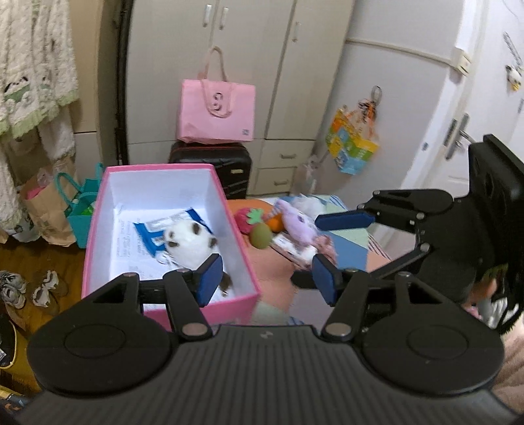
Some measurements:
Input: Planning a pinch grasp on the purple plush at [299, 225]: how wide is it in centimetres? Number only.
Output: 4.8
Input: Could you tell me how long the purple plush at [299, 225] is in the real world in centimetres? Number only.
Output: 10.3
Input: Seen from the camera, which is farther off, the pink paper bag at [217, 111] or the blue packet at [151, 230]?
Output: pink paper bag
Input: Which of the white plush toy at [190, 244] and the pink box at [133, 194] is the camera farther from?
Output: pink box
